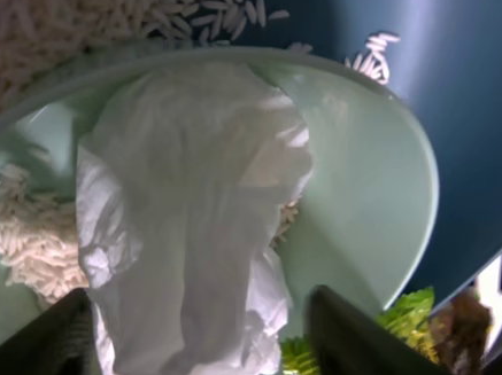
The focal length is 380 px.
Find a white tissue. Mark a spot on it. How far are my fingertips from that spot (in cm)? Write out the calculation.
Where the fingertips would meet: at (197, 307), depth ≈ 9.5 cm
White tissue: at (194, 163), depth ≈ 7.7 cm
Ahead = object depth - fingertip depth = 7.7 - 9.5 = -1.8 cm
Right of the fingertips ≈ 0.0 cm
Down from the fingertips ≈ -3.6 cm
Total distance = √(ahead² + right² + down²) = √((-1.8)² + 0.0² + (-3.6)²) = 4.0 cm
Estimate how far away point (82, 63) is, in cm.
8.3
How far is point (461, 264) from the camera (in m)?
0.112
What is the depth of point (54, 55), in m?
0.082
